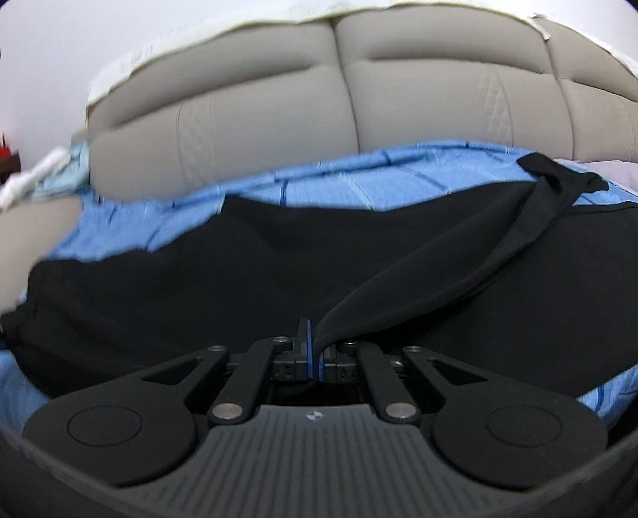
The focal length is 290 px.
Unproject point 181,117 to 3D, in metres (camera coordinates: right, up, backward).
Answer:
(-0.292, 0.293, -0.550)

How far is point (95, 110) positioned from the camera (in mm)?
558

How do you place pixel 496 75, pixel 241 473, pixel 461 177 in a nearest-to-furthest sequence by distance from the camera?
pixel 241 473 → pixel 461 177 → pixel 496 75

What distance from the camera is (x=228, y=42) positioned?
0.515m

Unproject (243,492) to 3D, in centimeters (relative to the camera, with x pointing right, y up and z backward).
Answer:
(-1.1, -3.7, -3.4)

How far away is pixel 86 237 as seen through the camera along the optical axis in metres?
0.514

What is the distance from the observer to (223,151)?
556 mm

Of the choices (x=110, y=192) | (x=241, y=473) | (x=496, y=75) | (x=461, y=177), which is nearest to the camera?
(x=241, y=473)

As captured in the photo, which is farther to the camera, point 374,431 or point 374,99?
point 374,99

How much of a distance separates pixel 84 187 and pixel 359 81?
2.366 ft

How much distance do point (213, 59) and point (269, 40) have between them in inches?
5.11

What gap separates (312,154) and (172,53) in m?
0.424

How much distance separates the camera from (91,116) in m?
0.567

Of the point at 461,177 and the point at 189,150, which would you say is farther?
the point at 189,150

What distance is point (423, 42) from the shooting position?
0.505 m

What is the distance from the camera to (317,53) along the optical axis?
0.545 meters

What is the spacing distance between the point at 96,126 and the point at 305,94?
559mm

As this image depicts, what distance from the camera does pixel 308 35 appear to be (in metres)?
0.528

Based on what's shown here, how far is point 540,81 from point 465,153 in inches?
14.76

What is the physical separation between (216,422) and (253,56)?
26.38 inches

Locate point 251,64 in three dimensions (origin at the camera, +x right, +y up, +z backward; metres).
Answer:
(-0.139, 0.404, -0.537)

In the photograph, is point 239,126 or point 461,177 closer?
point 461,177

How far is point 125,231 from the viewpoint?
20.33 inches
